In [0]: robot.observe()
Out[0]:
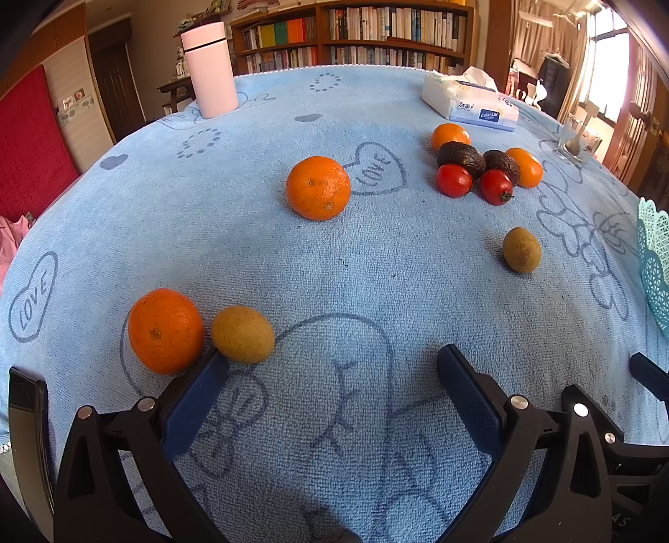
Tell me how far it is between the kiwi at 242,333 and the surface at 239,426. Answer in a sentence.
The straight-line distance between the kiwi at 242,333 and the surface at 239,426 is 4.0 centimetres.
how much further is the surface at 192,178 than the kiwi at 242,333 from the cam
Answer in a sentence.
Behind the kiwi at 242,333, at a greater camera distance, sits the surface at 192,178, by 9.1 centimetres.
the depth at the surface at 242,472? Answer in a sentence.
The camera sees the surface at 242,472 at a depth of 7.6 centimetres.
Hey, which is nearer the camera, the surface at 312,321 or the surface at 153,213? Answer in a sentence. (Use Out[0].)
Between the surface at 312,321 and the surface at 153,213, the one more in the foreground is the surface at 312,321.
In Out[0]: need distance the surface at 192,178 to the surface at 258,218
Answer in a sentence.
The distance of the surface at 192,178 from the surface at 258,218 is about 9.0 centimetres.
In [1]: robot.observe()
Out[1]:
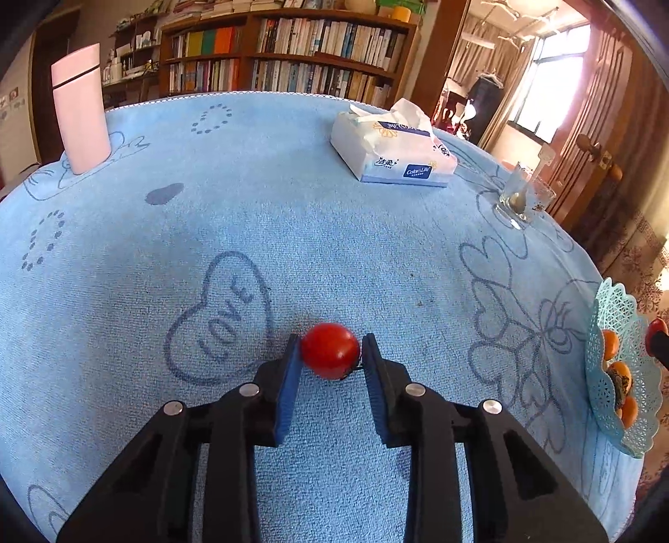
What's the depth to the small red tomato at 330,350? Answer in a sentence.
The scene depth at the small red tomato at 330,350 is 10.9 centimetres.
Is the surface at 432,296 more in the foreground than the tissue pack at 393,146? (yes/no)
Yes
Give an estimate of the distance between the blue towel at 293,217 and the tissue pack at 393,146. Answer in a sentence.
Going straight from the blue towel at 293,217 to the tissue pack at 393,146 covers 12.4 centimetres.
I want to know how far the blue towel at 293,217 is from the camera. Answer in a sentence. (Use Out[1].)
The z-distance from the camera to the blue towel at 293,217 is 18.2 centimetres.
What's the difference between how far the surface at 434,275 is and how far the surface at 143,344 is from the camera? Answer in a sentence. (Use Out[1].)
Relative to the camera, the surface at 434,275 is deeper than the surface at 143,344 by 7.5 centimetres.
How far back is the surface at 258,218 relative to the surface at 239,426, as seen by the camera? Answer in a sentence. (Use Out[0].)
The range offset of the surface at 258,218 beyond the surface at 239,426 is 7.2 centimetres.
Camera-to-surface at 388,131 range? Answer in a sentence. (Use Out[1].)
From where the picture was taken, the surface at 388,131 is about 22.1 centimetres away.
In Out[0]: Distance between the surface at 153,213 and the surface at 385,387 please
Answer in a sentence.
The distance of the surface at 153,213 from the surface at 385,387 is about 19.9 centimetres.
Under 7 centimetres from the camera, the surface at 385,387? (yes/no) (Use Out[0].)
No
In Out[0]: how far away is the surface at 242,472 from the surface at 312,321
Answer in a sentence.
The estimated distance from the surface at 242,472 to the surface at 312,321 is 7.6 centimetres.
